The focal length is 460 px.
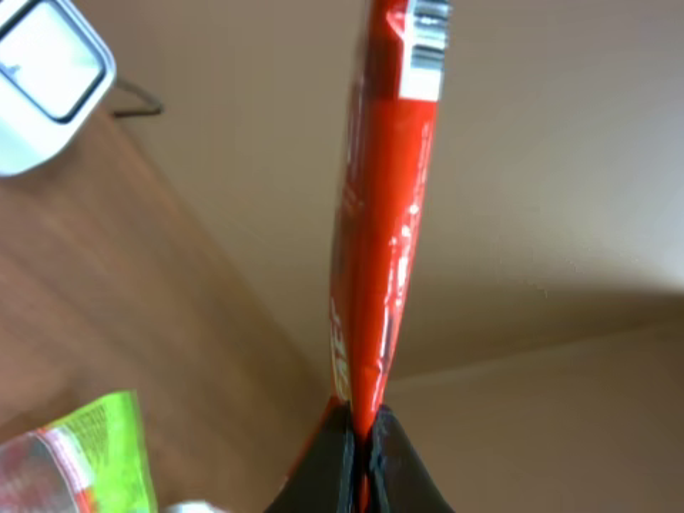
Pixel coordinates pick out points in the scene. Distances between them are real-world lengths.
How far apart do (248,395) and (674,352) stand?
0.754 meters

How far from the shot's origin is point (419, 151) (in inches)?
2.68

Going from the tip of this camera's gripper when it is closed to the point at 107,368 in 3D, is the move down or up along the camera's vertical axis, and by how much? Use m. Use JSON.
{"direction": "down", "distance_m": 0.070}

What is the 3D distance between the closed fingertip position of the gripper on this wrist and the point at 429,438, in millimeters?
856

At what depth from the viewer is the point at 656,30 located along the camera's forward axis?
48.4cm

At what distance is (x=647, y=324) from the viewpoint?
0.861 metres

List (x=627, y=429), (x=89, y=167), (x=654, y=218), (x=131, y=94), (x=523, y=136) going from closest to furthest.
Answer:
1. (x=89, y=167)
2. (x=131, y=94)
3. (x=523, y=136)
4. (x=654, y=218)
5. (x=627, y=429)

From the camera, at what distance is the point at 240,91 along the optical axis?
519 mm

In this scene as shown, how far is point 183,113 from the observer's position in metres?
0.537

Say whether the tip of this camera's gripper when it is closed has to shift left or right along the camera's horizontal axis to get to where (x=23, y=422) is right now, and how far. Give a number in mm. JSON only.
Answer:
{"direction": "left", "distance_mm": 239}

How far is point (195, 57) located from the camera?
1.607 ft

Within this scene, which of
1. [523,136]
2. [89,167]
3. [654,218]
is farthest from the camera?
[654,218]

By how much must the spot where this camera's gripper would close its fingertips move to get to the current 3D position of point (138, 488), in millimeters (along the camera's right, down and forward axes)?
(-176, 163, 304)

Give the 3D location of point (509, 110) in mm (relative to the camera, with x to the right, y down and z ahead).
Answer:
(201, -175, 545)

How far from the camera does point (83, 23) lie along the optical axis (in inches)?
15.31

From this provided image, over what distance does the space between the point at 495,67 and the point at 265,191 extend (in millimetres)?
320

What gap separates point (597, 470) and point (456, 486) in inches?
9.21

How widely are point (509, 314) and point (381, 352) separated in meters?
0.831

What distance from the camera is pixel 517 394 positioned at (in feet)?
2.843

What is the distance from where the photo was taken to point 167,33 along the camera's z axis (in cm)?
47.2

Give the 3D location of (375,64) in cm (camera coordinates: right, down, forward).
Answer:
(0.5, -2.7, 6.4)

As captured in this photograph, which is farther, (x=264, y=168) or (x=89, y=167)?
(x=264, y=168)

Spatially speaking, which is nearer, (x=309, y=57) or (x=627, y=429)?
(x=309, y=57)

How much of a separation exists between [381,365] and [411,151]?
0.117 ft

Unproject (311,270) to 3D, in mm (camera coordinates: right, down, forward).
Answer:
(-47, 21, 736)

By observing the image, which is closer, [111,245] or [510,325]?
[111,245]

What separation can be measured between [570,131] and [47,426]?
0.623 metres
